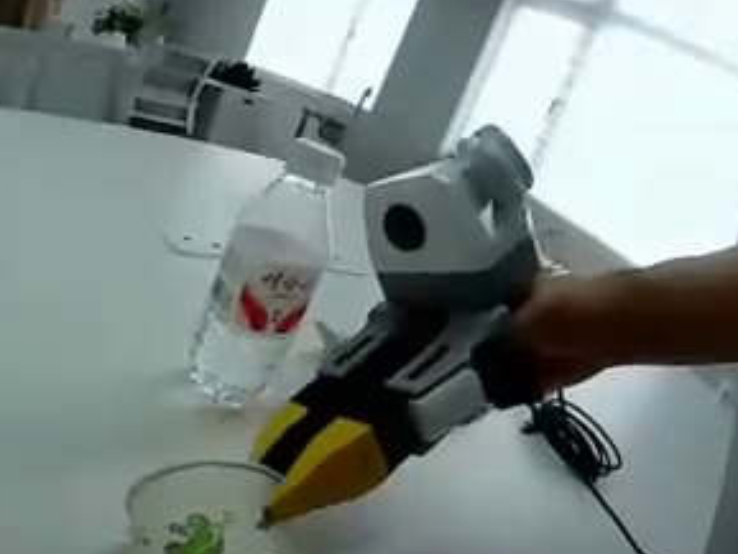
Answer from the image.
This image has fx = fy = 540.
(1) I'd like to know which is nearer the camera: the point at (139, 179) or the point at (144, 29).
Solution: point at (139, 179)
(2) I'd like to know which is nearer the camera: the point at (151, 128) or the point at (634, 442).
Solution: point at (634, 442)
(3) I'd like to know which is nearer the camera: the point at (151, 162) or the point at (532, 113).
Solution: point at (151, 162)
